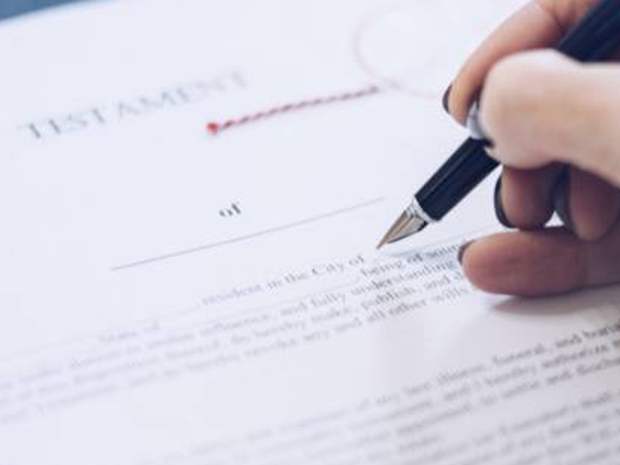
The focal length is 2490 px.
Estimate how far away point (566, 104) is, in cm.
53.5
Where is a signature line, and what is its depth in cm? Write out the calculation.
Pixel: (245, 236)
Opposite edges: (113, 269), (382, 201)
Size in pixels = sqrt((382 - 113)^2 + (269 - 201)^2) = 277 px
Actual size: about 6.4 cm
Depth = focal length * actual size / size in pixels = 2490 * 6.4 / 277 = 57.5 cm
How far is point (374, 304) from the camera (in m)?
0.56
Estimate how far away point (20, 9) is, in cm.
67.8
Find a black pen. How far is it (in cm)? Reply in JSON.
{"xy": [613, 22], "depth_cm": 56.9}
